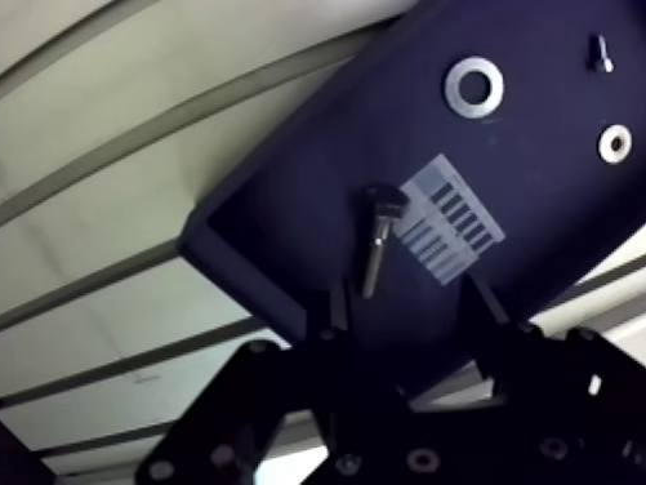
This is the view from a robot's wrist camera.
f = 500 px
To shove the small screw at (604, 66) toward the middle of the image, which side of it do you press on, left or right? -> Right.
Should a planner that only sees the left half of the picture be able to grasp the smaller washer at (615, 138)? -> No.
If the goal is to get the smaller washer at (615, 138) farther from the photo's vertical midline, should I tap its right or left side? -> Left.
